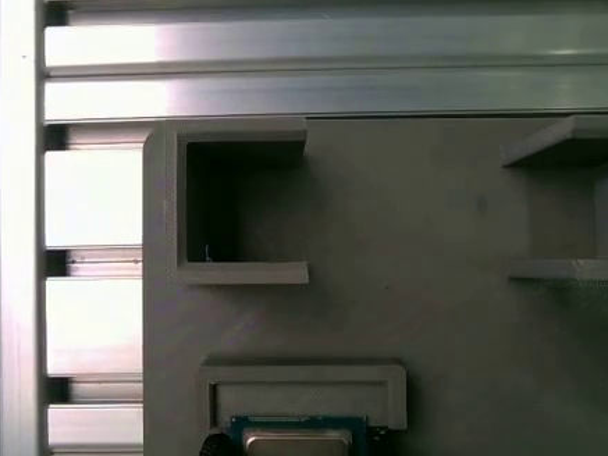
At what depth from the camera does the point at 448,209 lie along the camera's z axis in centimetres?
16.8

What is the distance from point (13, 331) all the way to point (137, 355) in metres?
0.040

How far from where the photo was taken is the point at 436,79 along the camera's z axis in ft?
0.580

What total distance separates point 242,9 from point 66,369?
0.419ft

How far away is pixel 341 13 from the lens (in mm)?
179

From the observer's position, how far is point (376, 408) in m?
0.154

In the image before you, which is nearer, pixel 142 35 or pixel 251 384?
pixel 251 384

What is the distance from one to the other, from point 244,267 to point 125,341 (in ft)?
0.212

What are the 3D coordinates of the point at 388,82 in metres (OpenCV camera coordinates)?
(0.026, -0.046, 0.176)

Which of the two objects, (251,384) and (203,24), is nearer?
(251,384)

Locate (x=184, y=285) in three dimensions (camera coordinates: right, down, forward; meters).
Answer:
(-0.036, 0.017, 0.163)

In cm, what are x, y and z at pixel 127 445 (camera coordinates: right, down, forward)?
(-5.5, 6.8, 16.6)

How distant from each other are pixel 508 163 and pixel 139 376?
129mm

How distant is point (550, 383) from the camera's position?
0.167m

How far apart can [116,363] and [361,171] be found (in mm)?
96

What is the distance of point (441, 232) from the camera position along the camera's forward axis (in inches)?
6.59

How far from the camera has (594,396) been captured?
0.167 meters

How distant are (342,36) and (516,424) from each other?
13.0 centimetres

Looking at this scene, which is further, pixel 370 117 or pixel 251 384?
pixel 370 117

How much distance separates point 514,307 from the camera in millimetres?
167

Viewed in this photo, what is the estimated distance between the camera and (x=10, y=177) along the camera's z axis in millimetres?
168
